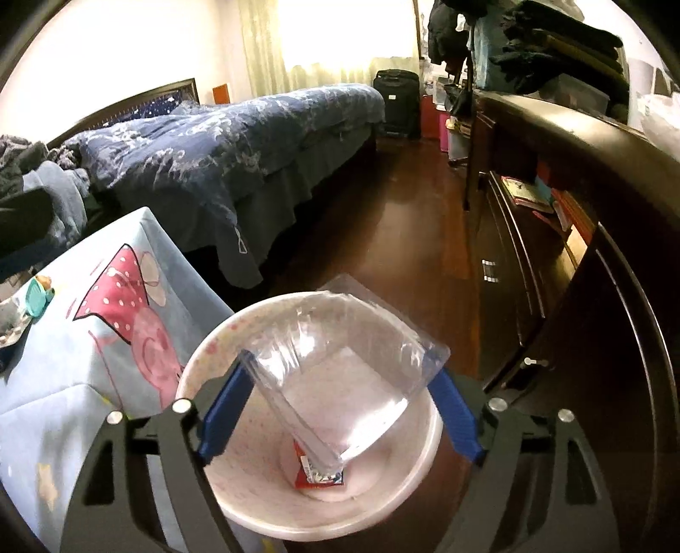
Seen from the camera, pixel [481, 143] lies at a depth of 0.760m.
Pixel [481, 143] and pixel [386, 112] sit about 1.788m from each other.
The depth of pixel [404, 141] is 2.198m.
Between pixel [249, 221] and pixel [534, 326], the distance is 0.682m.
